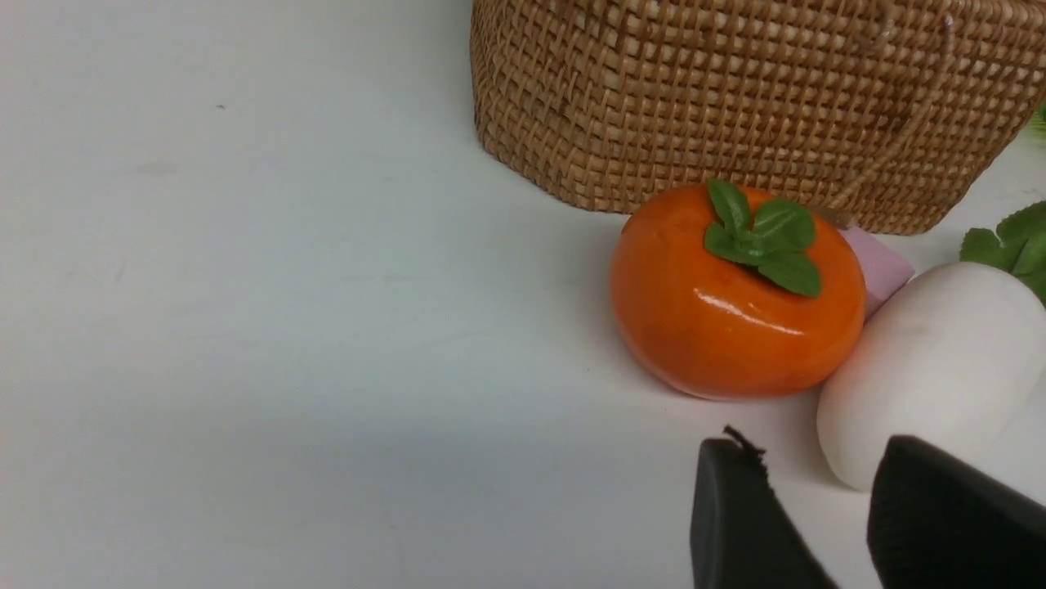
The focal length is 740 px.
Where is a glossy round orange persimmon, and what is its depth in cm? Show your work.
Pixel: (739, 340)
Endpoints: (612, 265), (859, 334)
Apparent size = sqrt((859 - 612)^2 + (334 - 265)^2) = 256 px
Real size: about 8.1 cm
Depth = focal length * real size / apparent size = 740 * 8.1 / 256 = 23.4 cm
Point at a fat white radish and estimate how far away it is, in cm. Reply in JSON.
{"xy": [938, 375], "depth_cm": 22.8}
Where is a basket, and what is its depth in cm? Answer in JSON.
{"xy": [847, 105], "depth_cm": 30.3}
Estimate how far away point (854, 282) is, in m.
0.241
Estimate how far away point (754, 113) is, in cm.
29.9
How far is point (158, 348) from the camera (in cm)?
23.1
